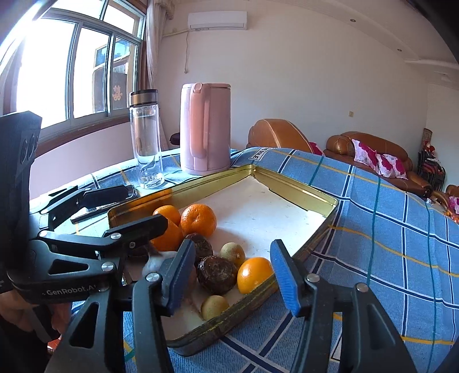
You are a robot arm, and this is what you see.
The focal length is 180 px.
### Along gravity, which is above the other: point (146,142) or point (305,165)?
point (146,142)

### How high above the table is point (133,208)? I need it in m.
0.031 meters

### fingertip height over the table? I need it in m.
0.068 meters

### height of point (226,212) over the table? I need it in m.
0.000 meters

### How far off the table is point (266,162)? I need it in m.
0.023 meters

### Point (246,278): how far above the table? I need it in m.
0.030 meters

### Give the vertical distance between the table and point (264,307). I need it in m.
0.000 meters

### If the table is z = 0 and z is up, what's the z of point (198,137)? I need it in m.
0.091 meters

